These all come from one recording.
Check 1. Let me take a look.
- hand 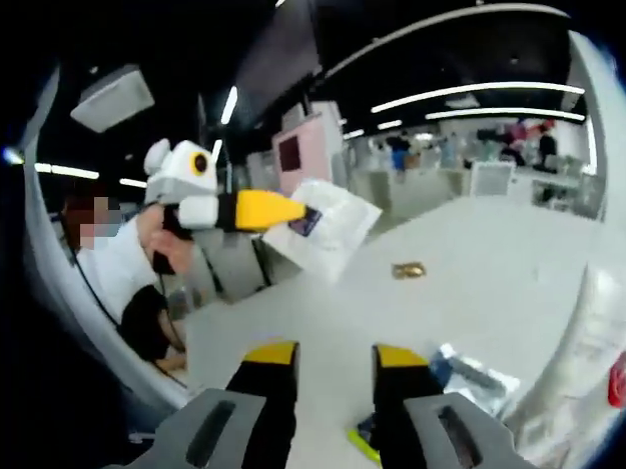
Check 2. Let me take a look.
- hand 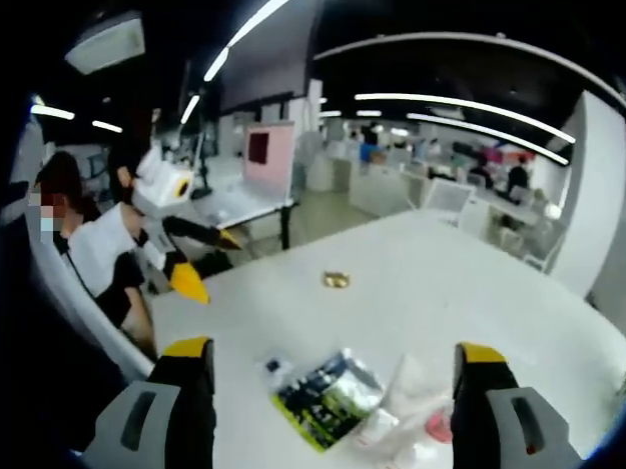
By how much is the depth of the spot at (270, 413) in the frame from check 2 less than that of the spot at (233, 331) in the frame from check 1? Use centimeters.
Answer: 11.4 centimetres.
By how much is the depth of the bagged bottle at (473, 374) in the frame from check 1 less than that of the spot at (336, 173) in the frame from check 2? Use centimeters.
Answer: 329.6 centimetres.
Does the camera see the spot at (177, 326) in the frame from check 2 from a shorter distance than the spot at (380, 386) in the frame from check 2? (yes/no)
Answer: No.
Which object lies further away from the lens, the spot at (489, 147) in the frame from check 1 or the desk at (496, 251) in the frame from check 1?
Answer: The spot at (489, 147) in the frame from check 1.
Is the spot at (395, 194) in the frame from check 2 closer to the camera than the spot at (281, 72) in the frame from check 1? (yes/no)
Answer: No.
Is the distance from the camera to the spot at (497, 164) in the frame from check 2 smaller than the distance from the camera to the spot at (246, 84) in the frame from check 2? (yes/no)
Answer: No.
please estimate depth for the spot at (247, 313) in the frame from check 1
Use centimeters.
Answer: 38.4 centimetres.
